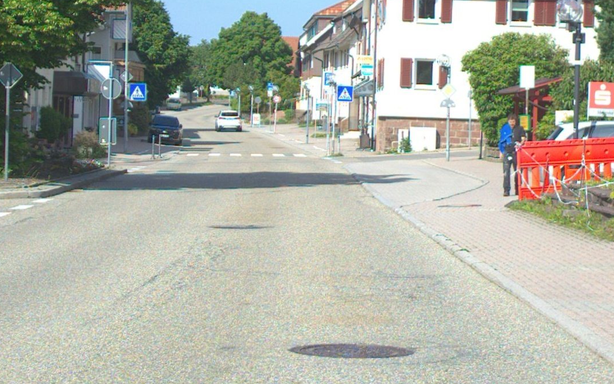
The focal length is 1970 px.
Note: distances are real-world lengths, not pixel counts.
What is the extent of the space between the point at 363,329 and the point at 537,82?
45962 millimetres

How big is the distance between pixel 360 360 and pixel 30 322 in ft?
10.8

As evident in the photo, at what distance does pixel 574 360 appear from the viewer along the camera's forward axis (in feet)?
41.5

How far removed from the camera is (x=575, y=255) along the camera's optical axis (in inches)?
873

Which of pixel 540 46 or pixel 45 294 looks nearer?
pixel 45 294

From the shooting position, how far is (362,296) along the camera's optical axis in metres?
17.2

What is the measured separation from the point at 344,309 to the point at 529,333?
2.12 meters

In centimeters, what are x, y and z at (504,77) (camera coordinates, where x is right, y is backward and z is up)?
(693, -6910, 401)

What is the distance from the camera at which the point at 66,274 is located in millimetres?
19438

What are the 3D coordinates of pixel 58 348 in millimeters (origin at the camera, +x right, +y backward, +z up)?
(-1653, -13093, -1032)

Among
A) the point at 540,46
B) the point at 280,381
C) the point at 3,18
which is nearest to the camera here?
the point at 280,381

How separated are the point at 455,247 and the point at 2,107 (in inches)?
834

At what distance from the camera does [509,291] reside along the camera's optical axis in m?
17.6

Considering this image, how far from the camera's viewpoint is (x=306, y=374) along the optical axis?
11.9m

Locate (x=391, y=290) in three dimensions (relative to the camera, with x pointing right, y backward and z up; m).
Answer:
(0.77, -18.02, -0.89)

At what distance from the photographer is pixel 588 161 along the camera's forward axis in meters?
33.4

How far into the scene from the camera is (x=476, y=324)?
1483cm

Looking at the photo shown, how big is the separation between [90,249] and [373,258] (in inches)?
137

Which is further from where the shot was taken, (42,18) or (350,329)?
(42,18)

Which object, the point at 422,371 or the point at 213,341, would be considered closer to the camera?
the point at 422,371

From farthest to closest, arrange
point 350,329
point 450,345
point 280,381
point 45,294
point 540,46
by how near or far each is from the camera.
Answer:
point 540,46 → point 45,294 → point 350,329 → point 450,345 → point 280,381

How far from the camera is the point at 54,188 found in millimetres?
39143

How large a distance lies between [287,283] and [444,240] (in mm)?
6965
